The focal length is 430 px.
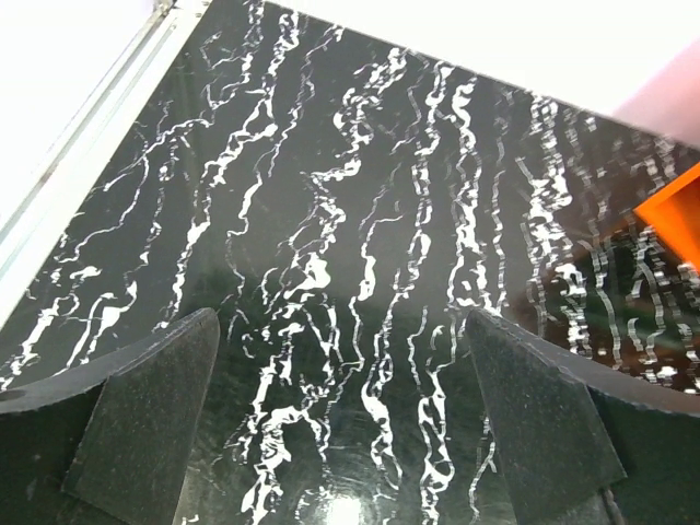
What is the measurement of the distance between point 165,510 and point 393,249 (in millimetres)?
378

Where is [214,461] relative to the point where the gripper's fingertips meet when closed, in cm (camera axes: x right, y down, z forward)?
(-10.6, 13.5, 18.5)

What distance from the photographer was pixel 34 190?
0.41 m

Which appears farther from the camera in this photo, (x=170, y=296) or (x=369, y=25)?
(x=369, y=25)

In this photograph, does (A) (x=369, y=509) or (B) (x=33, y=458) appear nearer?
(B) (x=33, y=458)

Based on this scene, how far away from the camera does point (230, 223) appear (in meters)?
0.44

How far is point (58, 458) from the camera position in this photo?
0.07 m

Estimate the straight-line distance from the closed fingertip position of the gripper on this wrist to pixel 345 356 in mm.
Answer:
257

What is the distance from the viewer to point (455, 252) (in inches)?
19.03

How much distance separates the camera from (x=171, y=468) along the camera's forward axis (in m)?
0.11

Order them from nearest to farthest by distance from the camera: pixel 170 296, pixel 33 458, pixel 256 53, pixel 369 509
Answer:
pixel 33 458
pixel 369 509
pixel 170 296
pixel 256 53

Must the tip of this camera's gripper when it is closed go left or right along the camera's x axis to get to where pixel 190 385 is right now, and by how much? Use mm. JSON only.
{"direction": "left", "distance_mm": 46}

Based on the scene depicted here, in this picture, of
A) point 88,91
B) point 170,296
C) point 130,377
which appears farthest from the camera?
point 88,91

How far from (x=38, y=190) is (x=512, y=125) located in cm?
58.9

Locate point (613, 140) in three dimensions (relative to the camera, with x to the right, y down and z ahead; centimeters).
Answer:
(40.4, -19.5, 65.3)

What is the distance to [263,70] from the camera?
1.811 ft

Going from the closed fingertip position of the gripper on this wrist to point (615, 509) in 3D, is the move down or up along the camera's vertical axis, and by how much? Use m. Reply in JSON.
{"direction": "down", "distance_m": 0.023}

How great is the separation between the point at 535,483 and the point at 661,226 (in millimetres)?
612

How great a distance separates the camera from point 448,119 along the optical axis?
0.59m

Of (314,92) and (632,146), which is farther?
(632,146)

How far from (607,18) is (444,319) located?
467mm

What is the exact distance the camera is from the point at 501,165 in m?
0.57

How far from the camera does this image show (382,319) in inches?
16.68

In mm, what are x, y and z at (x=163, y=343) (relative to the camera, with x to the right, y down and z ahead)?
(-49, 20, 110)

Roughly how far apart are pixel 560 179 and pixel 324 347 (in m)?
0.41

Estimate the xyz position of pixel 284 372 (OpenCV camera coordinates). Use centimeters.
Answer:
(-5.9, 9.4, 37.9)

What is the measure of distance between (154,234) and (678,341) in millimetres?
593
